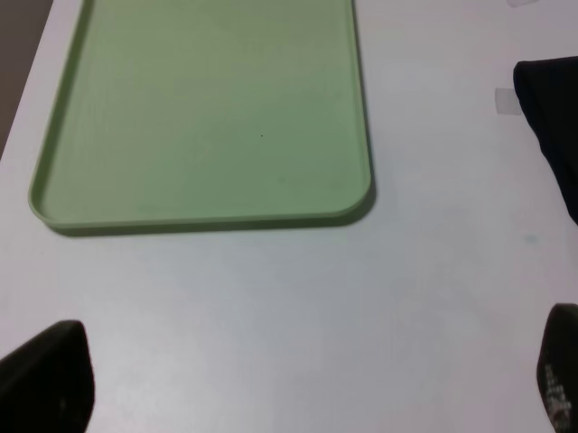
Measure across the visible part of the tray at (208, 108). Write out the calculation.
Real size ≈ 25.7 cm
Opposite edges: (51, 118), (366, 118)
Apparent size = 366 − 51 = 315 px
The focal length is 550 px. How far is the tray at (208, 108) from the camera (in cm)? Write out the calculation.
Depth = focal length × real size ÷ apparent size = 550 × 25.7 ÷ 315 = 44.9 cm
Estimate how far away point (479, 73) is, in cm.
46.3
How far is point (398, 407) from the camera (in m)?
0.324
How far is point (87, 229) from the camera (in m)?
0.401
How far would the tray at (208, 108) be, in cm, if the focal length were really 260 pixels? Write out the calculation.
Depth = focal length × real size ÷ apparent size = 260 × 25.7 ÷ 315 = 21.2 cm
